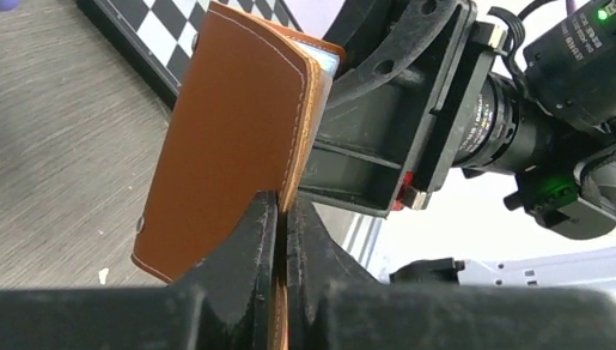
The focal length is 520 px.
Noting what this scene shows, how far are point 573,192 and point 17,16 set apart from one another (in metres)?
0.353

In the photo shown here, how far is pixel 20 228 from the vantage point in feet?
0.920

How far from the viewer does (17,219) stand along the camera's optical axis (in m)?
0.280

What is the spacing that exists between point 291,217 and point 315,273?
35 mm

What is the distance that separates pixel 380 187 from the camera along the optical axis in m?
0.234

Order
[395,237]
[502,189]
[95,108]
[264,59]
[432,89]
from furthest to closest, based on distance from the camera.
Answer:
[395,237] → [502,189] → [95,108] → [432,89] → [264,59]

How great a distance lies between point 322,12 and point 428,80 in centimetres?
57.4

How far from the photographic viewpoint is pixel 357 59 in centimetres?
23.8

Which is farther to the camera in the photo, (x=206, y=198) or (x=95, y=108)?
(x=95, y=108)

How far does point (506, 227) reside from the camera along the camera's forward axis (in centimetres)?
84.1

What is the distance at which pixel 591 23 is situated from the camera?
0.812ft

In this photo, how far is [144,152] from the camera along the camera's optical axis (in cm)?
38.9

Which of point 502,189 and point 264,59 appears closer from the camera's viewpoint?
point 264,59

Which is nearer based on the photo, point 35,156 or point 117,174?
point 35,156

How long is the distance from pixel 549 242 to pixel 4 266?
2.571 feet

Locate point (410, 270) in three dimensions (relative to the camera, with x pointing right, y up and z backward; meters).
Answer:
(0.109, -0.101, -0.564)

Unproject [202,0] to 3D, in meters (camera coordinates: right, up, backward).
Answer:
(-0.103, 0.169, -0.488)

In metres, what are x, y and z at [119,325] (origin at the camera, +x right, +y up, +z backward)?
(-0.012, -0.009, -0.032)

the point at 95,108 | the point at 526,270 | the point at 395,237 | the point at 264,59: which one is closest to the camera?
the point at 264,59

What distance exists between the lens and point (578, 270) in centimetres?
49.9

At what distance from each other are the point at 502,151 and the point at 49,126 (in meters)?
0.269

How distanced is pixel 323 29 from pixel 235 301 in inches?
28.92

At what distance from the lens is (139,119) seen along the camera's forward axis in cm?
39.3
